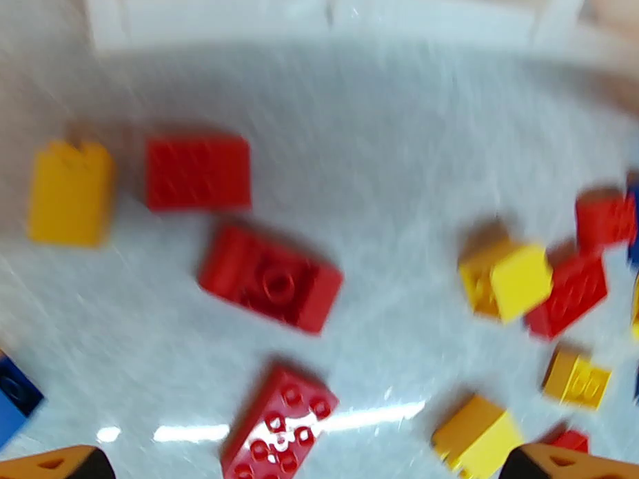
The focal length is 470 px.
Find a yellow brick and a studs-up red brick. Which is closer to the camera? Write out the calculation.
Yellow brick: at (72, 189), depth ~ 17.2 cm
Studs-up red brick: at (195, 172), depth ~ 19.3 cm
Comparison: 17.2 < 19.3
Closer: yellow brick
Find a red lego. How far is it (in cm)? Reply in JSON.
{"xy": [268, 446], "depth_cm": 20.5}
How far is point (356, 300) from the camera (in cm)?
23.3
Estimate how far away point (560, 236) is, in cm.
26.3
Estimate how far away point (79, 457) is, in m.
0.079
